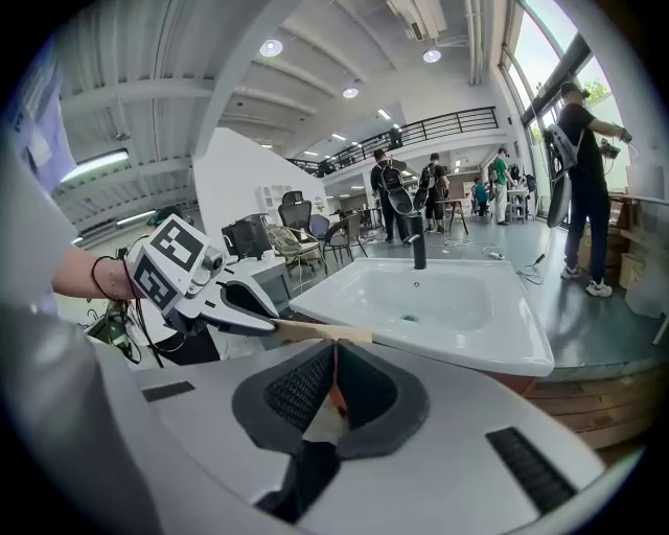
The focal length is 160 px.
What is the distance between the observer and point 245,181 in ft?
10.786

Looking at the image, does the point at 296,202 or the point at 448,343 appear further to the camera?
the point at 296,202

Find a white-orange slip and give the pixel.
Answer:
[324, 420]

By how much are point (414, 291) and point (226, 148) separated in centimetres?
456.6

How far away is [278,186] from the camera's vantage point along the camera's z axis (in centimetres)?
394.7

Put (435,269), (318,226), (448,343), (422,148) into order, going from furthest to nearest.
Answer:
(422,148), (318,226), (435,269), (448,343)

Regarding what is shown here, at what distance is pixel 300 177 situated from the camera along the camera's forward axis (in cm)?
462.9

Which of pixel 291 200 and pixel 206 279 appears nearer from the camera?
pixel 206 279

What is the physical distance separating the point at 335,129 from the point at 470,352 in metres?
8.053

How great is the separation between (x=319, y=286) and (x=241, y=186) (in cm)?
394.1

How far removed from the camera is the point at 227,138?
276.3 cm

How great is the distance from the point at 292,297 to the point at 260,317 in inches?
41.86

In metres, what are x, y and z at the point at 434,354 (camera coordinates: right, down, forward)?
(0.161, 0.154, 0.214)

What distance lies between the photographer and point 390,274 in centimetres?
55.2

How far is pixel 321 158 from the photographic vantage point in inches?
274.33

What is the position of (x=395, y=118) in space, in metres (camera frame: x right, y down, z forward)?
(2.361, -5.709, 4.800)

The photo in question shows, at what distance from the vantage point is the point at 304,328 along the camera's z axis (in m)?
0.194

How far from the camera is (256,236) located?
8.175 ft
